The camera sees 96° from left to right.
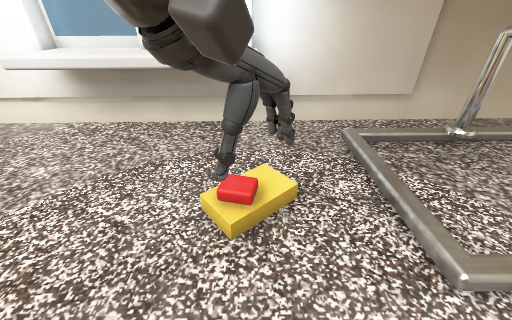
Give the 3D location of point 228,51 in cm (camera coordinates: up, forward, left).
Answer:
(3.7, 7.9, 0.9)

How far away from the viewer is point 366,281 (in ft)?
0.98

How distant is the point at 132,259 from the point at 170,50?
30.8 centimetres

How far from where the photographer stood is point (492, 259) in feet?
0.97

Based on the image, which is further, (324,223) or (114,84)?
(114,84)

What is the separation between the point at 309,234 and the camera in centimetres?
36.5

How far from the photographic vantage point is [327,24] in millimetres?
783

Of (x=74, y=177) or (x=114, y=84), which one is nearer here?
(x=74, y=177)

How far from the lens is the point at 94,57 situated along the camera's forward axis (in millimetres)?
661

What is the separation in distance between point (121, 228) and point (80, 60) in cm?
56.4

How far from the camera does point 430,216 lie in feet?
1.18

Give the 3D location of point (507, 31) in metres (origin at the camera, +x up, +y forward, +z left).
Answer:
(0.268, 0.484, -0.524)

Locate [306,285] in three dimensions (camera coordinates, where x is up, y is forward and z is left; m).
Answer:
(-0.160, 0.296, -0.064)

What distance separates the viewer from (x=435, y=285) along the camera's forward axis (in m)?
0.29

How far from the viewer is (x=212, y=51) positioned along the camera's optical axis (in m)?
0.08

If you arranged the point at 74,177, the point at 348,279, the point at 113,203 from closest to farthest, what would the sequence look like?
the point at 348,279 → the point at 113,203 → the point at 74,177

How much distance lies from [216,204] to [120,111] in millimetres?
804

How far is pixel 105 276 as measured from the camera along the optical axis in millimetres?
307

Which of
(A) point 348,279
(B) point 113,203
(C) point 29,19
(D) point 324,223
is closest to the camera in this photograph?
(A) point 348,279

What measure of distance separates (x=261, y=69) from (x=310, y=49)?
0.74 m

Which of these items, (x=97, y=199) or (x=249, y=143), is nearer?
(x=97, y=199)

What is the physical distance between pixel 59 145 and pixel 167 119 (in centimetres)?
40.5

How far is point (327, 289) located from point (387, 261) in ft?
0.33
